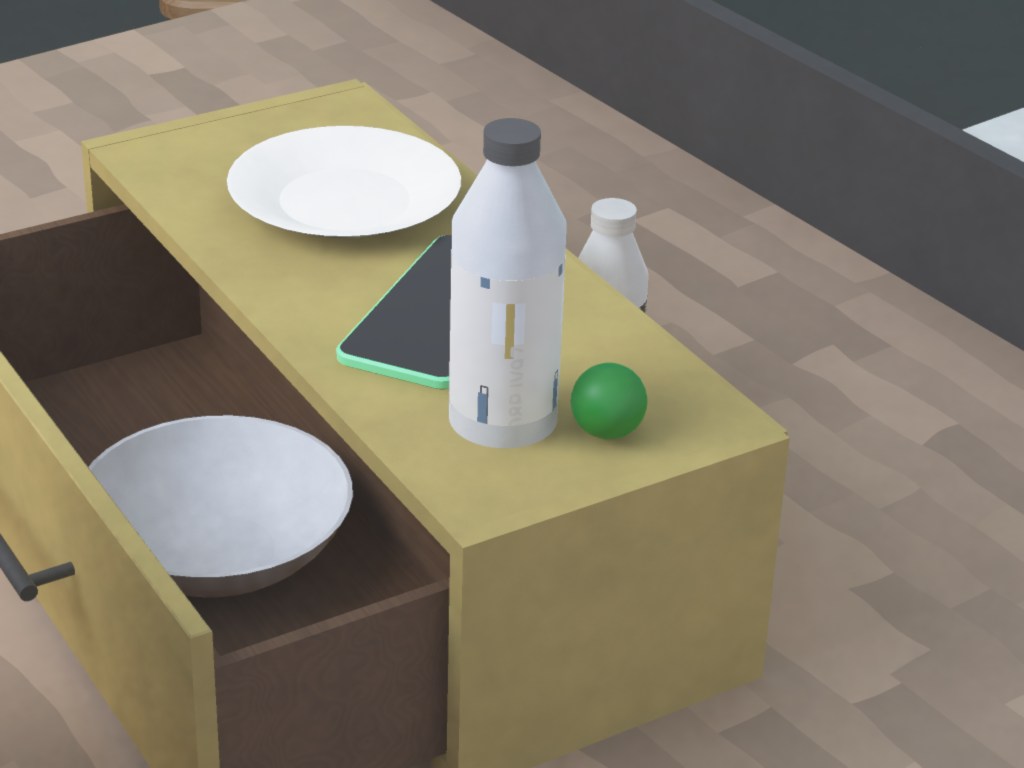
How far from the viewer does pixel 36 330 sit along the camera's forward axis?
158.1 centimetres

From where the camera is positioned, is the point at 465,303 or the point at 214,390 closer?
the point at 465,303

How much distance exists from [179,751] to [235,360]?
1.467 ft

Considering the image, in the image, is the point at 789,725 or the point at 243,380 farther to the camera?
the point at 243,380

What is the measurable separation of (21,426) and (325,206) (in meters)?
0.270

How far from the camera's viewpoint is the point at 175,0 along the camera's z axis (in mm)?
2664

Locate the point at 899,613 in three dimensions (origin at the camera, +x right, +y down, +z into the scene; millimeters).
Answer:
(243, 144, 1434)

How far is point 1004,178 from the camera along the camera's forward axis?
1.661m

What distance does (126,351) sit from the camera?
64.17 inches

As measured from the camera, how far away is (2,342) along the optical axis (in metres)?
1.572

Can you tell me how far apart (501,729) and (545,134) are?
2.659ft

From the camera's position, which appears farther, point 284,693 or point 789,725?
point 789,725

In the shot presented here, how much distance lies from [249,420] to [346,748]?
301 millimetres

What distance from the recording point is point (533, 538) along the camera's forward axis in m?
1.214

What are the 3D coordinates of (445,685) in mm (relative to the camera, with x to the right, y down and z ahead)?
(-37, 167, 1267)

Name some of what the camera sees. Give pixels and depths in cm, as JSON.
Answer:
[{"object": "bottle", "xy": [507, 295], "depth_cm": 121.4}, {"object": "bowl", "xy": [227, 499], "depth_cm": 147.6}]

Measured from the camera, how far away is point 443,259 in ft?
4.674

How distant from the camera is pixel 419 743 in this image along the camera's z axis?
127.9 cm
